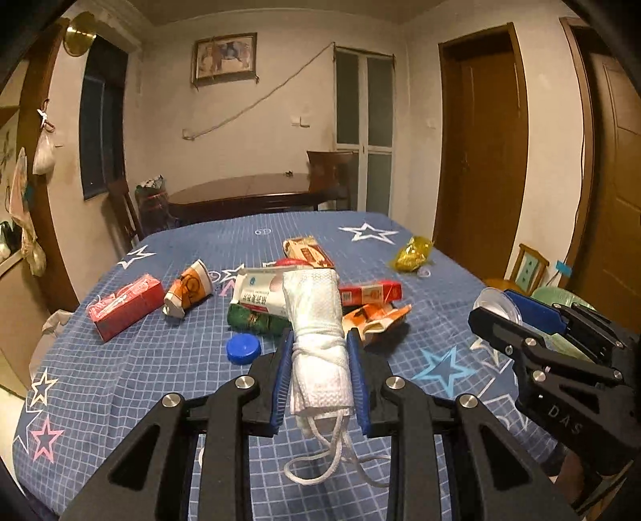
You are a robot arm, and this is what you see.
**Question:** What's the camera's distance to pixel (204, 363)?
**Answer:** approximately 0.235 m

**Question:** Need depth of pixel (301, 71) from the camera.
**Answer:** approximately 1.671 m

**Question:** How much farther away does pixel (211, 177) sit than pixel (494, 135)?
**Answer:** approximately 0.652 m

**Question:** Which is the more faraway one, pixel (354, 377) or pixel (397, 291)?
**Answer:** pixel (397, 291)

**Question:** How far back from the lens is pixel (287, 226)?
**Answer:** approximately 0.637 m

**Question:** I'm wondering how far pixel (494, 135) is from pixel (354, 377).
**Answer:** approximately 2.104 m

